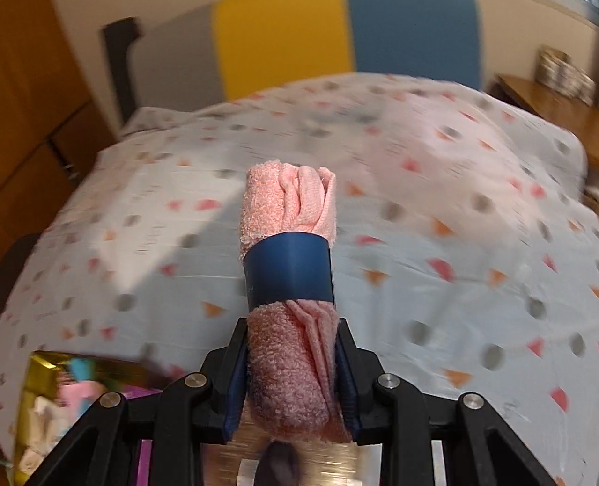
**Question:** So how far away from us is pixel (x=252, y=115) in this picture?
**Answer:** 0.696 meters

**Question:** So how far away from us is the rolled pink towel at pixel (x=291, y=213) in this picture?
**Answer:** 0.113 meters

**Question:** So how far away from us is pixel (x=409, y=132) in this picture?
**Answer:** 0.451 meters

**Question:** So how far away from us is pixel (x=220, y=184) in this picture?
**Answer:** 0.502 meters

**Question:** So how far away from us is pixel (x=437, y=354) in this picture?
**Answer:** 0.276 meters

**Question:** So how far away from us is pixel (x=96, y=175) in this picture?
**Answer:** 0.742 meters

